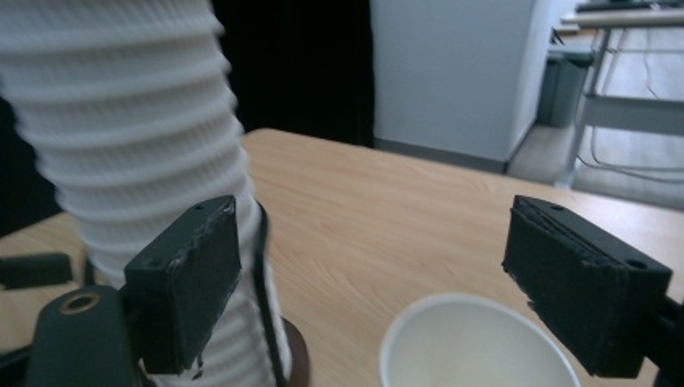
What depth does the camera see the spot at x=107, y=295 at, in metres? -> Approximately 0.060 metres.
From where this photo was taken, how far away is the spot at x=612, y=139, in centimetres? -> It's 197.0 centimetres away.
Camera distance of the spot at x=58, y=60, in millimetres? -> It's 103 millimetres away.
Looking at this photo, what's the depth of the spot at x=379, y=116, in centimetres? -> Somewhere near 201.6 centimetres.
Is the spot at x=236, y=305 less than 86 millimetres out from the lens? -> no
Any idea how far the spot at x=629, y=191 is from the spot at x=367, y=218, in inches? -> Roughly 64.7 inches.
